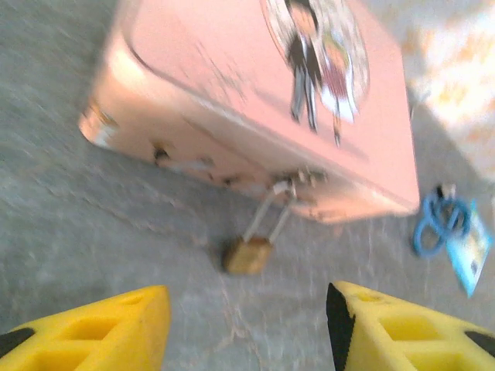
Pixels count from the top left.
Q: Based on the wrist camera image, which vertical direction must the end effector shift to point directly at the pink tin near (232,93)? Up.
Tell me the sideways distance I'd have to cover to line up with the pink tin near (232,93). Measure in centimetres. 0.8 cm to the left.
remaining end effector advance to the padlock near (247,255)? Measure in centimetres. 9.7 cm.
